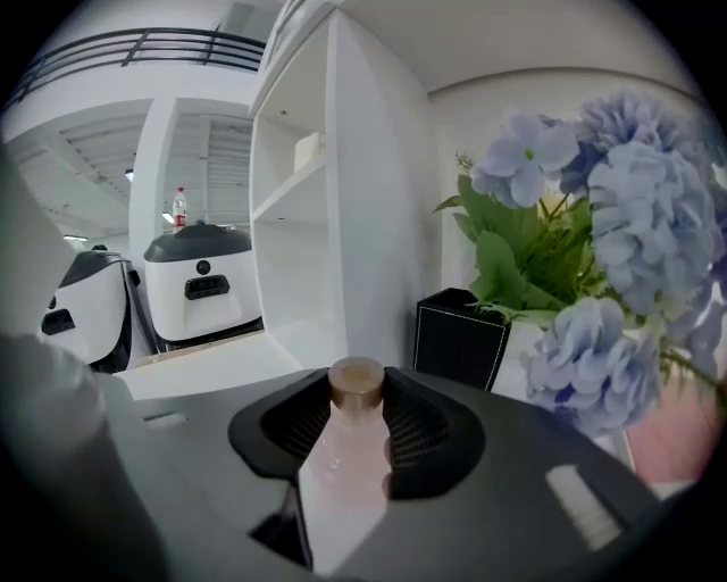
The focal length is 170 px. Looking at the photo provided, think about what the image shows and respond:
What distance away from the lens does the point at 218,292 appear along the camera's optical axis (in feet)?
1.80

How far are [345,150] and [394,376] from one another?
0.15 m

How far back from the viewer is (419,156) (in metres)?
0.19

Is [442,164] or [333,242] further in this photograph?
[442,164]

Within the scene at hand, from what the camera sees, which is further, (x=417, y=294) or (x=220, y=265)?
(x=220, y=265)

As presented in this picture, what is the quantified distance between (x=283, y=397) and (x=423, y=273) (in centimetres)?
20.0

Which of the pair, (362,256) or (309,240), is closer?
(362,256)

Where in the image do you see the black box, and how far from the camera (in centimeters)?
(460, 341), 13.7 centimeters

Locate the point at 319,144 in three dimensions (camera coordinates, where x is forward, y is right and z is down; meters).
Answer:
(0.205, -0.064, -0.209)

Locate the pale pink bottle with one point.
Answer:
[348, 454]

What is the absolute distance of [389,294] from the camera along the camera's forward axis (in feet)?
0.54

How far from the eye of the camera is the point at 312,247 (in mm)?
396

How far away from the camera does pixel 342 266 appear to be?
0.12 meters

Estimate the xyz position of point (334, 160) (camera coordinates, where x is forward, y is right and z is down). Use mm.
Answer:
(107, -21, -92)

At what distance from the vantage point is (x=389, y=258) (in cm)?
15.9

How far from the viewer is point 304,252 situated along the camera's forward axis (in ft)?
1.26

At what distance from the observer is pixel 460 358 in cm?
13.8

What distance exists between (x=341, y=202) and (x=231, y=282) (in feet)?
2.27

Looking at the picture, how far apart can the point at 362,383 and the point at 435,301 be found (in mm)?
122
